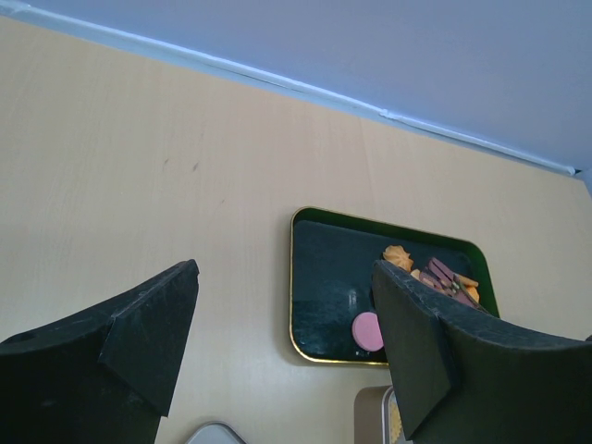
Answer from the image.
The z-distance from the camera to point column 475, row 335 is 70 millimeters.
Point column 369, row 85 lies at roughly 606 millimeters from the camera.
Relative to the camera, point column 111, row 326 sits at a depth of 82 millimeters.
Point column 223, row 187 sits 436 millimeters from the camera.
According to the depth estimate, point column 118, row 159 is 400 millimeters from the camera.
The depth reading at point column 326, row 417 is 368 millimeters.
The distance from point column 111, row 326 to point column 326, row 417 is 342 millimeters.
